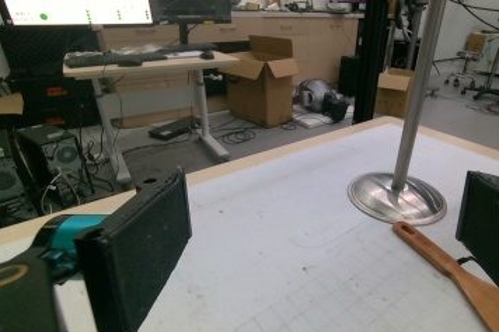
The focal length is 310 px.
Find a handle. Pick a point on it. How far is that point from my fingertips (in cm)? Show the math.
Where the fingertips would meet: pixel (319, 188), depth ≈ 11.4 cm
Handle: pixel (440, 259), depth ≈ 34.8 cm
Forward = object depth - fingertip depth = 34.8 - 11.4 = 23.4 cm
Right of the fingertips ≈ 16.0 cm
Down from the fingertips ≈ 9.8 cm
Total distance = √(forward² + right² + down²) = √(23.4² + 16.0² + 9.8²) = 30.0 cm
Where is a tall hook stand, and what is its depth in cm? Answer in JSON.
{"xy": [394, 198], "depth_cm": 46.7}
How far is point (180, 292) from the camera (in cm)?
31.4
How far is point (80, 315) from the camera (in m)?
0.288
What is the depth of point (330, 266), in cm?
34.8
